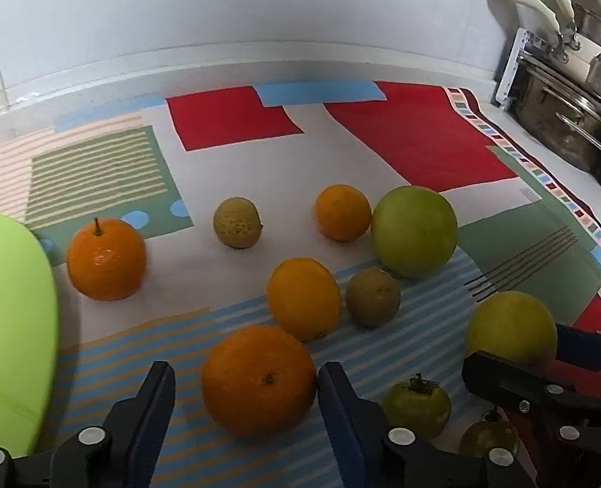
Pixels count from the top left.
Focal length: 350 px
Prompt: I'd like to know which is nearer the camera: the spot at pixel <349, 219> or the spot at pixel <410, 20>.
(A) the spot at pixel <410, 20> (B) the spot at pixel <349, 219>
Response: B

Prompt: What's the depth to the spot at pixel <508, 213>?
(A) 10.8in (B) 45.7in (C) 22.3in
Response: A

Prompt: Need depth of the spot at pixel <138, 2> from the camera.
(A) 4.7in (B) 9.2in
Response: B

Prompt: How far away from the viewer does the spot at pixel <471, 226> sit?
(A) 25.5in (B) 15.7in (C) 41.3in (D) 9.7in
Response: D

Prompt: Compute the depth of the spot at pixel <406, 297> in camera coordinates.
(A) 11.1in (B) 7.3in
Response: B

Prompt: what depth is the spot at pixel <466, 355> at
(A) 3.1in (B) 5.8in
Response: B

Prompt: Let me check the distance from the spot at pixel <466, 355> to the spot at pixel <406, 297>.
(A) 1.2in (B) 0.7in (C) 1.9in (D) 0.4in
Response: C

